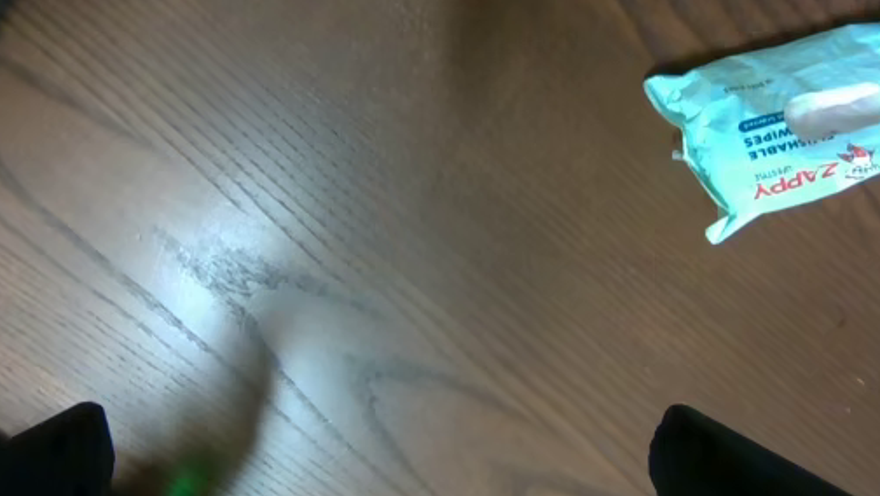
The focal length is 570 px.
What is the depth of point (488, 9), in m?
0.262
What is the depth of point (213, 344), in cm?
31.0
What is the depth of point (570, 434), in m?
0.321
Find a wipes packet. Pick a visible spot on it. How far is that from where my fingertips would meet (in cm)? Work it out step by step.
Where the fingertips would meet: pixel (373, 436), depth ~ 9.5 cm
Wipes packet: pixel (804, 114), depth ~ 23.9 cm
Ahead = object depth - fingertip depth = 23.9 - 9.5 = 14.4 cm
Right of the fingertips ~ 18.2 cm
Down from the fingertips ~ -8.5 cm
Distance = sqrt(ahead**2 + right**2 + down**2) = sqrt(14.4**2 + 18.2**2 + (-8.5)**2) = 24.7 cm
